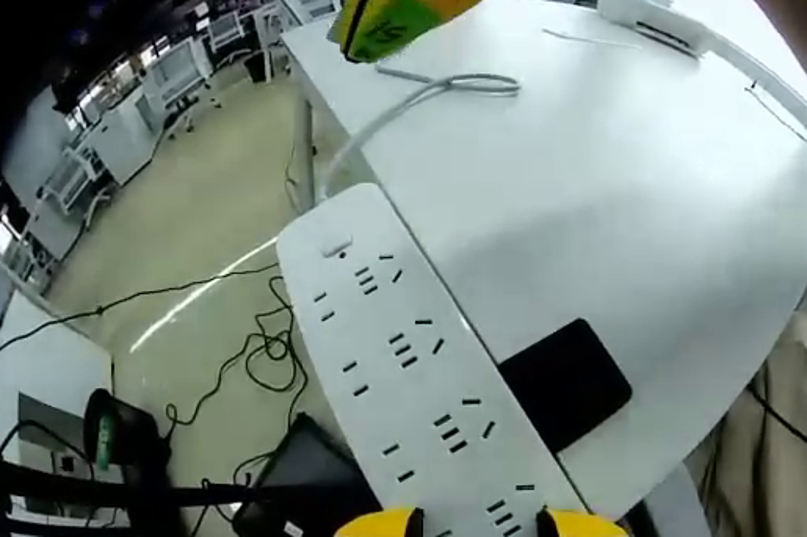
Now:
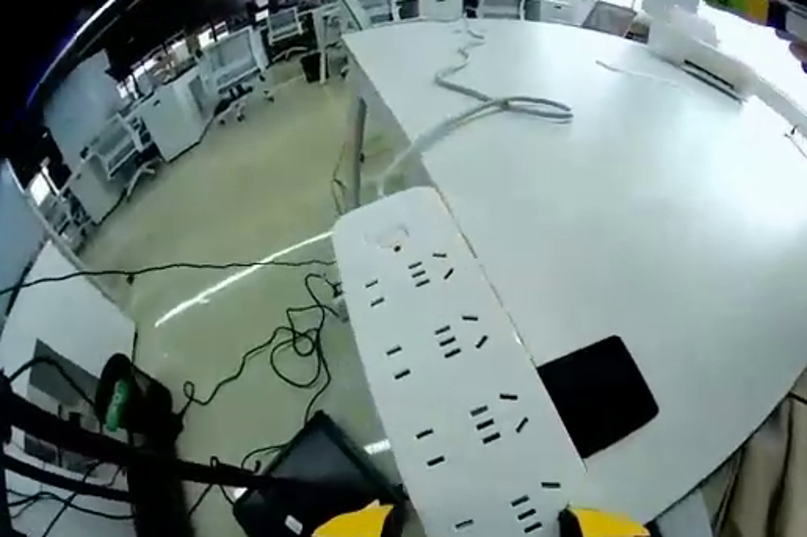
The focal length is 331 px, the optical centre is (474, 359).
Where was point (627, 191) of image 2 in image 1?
[582, 162]
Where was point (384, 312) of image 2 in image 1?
[336, 326]
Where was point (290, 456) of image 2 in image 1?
[279, 462]
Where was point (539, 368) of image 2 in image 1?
[501, 366]
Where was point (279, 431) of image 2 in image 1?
[265, 439]
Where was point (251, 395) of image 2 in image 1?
[232, 407]
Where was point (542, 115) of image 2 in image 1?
[488, 90]
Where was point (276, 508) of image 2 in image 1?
[274, 517]
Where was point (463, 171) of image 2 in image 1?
[406, 161]
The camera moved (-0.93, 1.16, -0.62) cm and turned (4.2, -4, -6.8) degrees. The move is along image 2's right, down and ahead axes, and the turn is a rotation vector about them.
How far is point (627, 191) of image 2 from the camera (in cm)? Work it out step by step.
Same point in image 1: (582, 162)
Lens distortion: too large to triangulate
Depth by eye ~ 22.4 cm
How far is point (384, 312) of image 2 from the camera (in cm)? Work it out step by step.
Same point in image 1: (336, 326)
Lens distortion: too large to triangulate
Depth by eye ~ 15.9 cm
